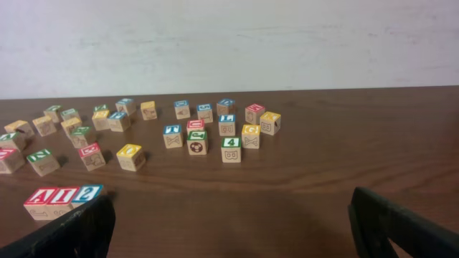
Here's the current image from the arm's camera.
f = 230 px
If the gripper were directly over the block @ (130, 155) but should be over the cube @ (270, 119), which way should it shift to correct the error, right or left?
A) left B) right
B
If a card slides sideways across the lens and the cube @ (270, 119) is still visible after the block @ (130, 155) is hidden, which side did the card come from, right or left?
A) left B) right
A
